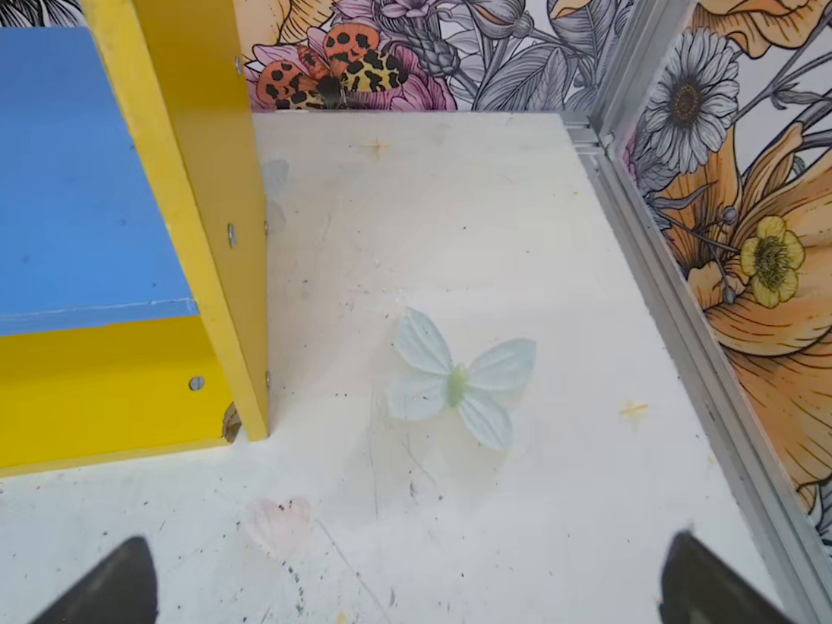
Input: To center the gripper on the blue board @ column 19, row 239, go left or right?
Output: left
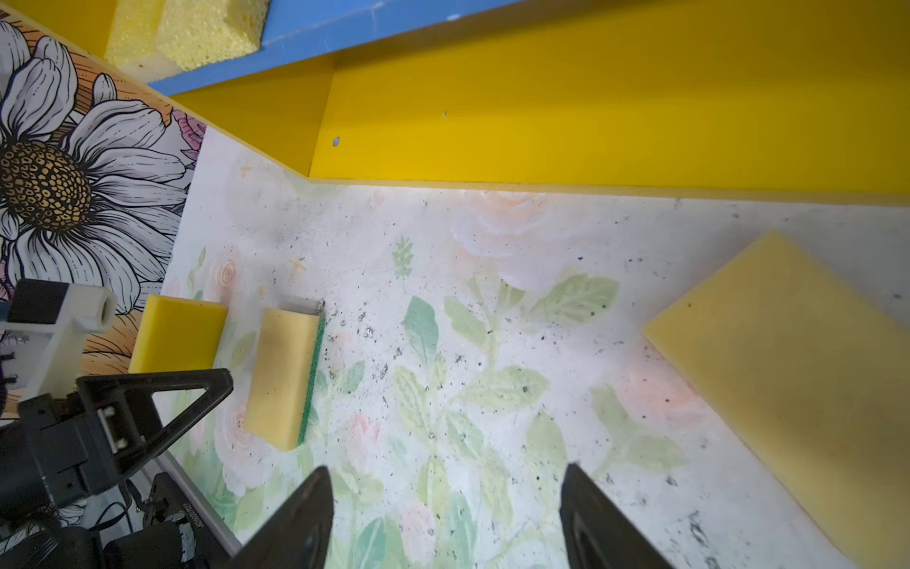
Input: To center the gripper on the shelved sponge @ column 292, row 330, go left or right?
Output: left
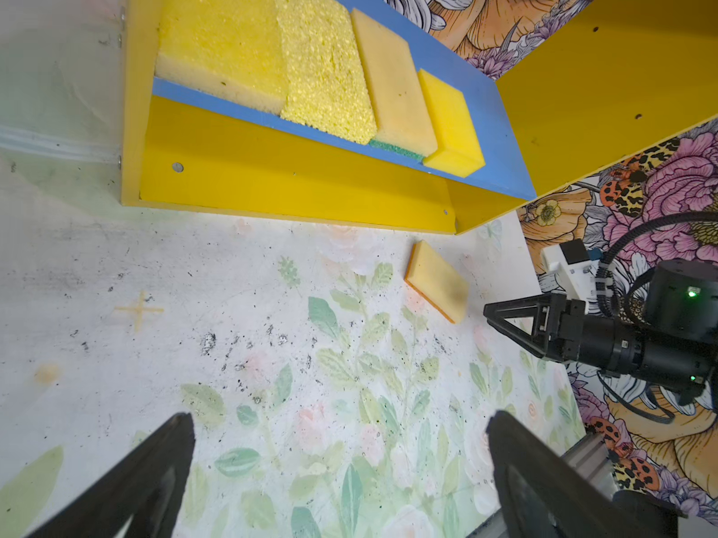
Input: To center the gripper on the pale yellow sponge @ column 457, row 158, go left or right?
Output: right
